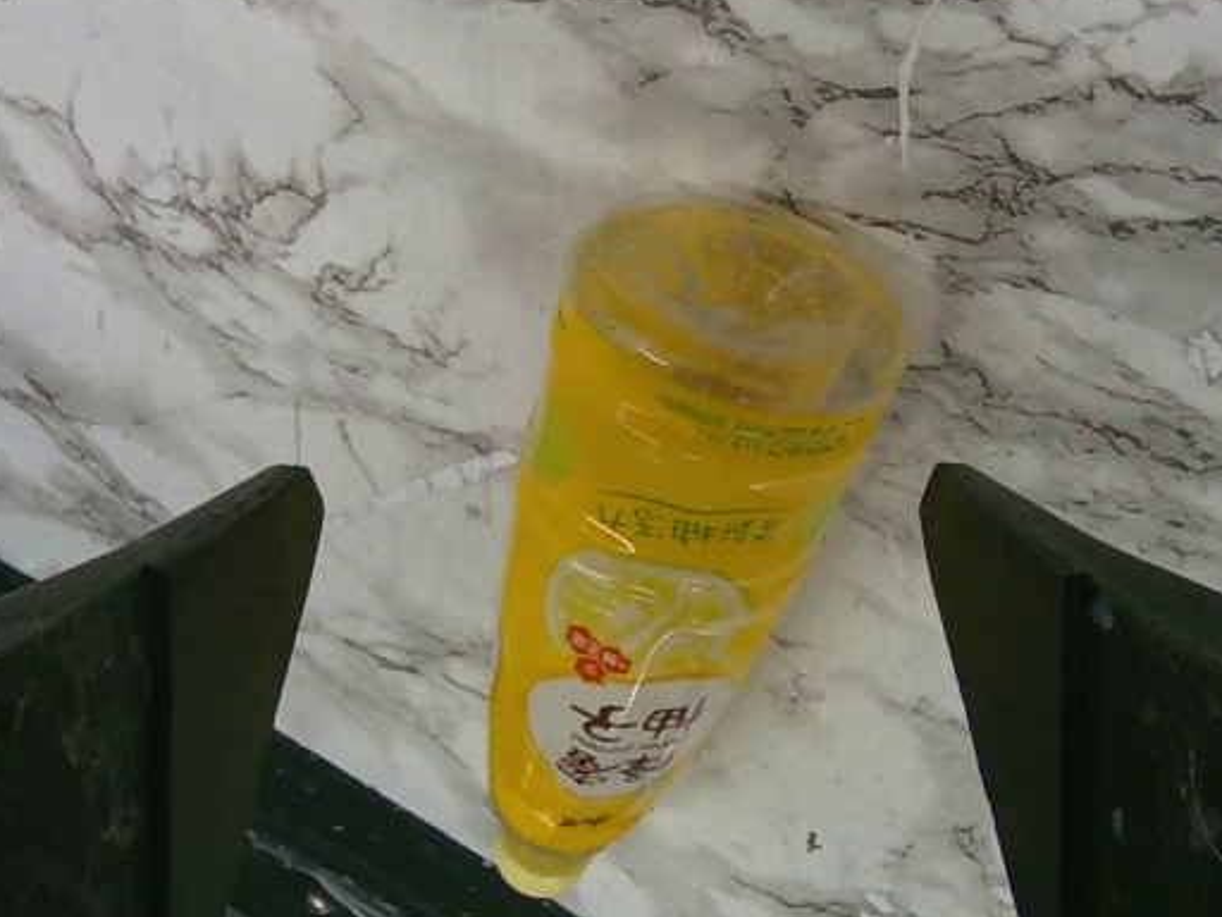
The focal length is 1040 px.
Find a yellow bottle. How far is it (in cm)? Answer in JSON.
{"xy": [726, 354], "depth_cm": 17.8}
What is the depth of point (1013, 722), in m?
0.115
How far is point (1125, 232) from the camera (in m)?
0.204
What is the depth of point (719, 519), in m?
0.188
